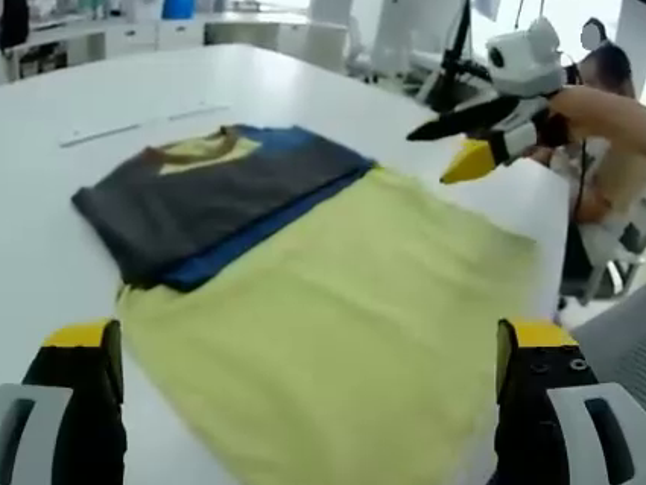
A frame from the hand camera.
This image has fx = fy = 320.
The distance between the lens and the flat pale yellow template @ (x=339, y=315) is 9 inches.
The distance from the camera to the folded garment @ (x=205, y=190) is 12 inches.
The z-distance from the camera to the thin white strip @ (x=140, y=123) is 16 inches.
The scene depth at point (x=370, y=282) is 11 inches.
